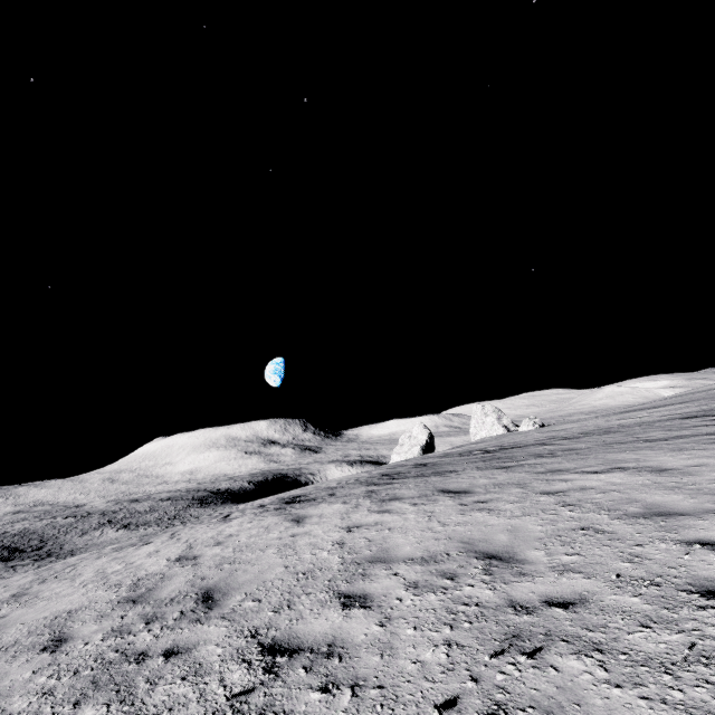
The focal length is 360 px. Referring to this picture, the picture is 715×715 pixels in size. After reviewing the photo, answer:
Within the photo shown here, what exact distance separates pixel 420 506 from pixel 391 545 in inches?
92.8

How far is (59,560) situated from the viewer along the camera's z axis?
51.0m

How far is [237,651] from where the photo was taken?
3.68 meters

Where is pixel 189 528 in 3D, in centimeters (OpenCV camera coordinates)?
(-665, 678, 1413)

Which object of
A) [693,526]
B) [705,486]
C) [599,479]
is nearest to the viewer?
[693,526]

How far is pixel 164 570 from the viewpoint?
7.40 m

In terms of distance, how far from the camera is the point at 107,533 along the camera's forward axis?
7425 cm

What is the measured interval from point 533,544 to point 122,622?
19.3ft

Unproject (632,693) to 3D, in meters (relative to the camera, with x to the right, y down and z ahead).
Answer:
(1.80, 2.20, 2.34)

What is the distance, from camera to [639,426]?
14.4m

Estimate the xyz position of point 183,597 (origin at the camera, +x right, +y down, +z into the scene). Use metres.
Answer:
(-2.71, 3.74, 5.58)

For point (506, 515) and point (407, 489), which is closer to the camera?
point (506, 515)

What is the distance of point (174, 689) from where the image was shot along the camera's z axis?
10.7ft

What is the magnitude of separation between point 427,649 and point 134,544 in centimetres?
1431

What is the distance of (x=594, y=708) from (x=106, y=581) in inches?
356

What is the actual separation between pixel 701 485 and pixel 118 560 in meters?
13.4

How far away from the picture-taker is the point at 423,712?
8.18ft

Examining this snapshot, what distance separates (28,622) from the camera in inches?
232

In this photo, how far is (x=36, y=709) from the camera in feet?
11.2

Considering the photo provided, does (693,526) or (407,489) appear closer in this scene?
(693,526)

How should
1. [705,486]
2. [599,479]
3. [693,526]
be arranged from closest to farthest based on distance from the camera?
[693,526]
[705,486]
[599,479]

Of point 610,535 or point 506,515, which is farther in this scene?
point 506,515

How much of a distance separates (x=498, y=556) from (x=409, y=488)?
19.8ft
